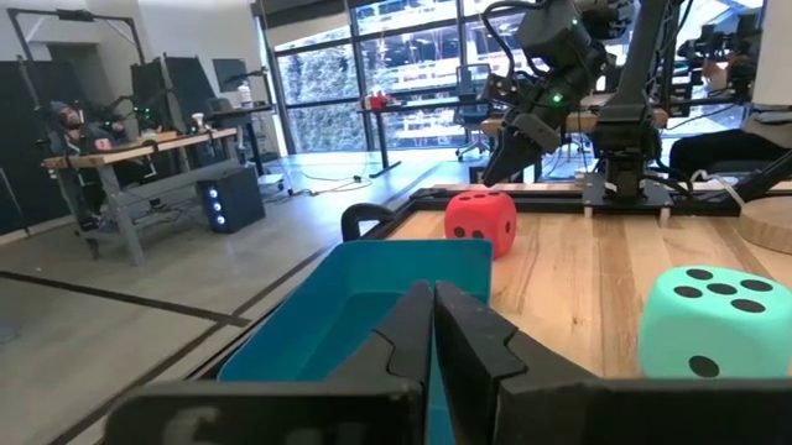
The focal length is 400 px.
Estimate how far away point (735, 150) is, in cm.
173.0
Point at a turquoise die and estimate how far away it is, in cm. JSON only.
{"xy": [715, 319], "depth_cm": 25.8}
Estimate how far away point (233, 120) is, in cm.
384.0
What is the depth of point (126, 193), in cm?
296.8
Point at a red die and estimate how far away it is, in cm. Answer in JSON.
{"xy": [479, 210], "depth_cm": 53.6}
